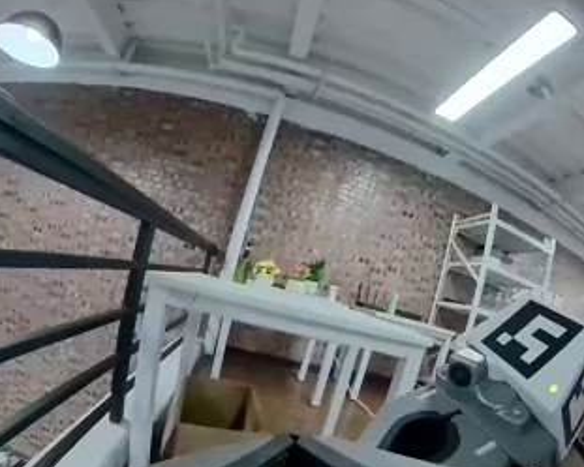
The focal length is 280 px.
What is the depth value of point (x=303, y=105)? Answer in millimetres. 2634
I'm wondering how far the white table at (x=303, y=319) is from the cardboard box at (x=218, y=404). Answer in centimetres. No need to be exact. 71
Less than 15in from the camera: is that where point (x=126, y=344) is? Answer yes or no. No
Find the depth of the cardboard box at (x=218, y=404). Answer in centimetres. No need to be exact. 101
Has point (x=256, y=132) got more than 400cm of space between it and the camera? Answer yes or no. No
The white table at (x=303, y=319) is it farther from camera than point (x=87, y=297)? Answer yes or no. No
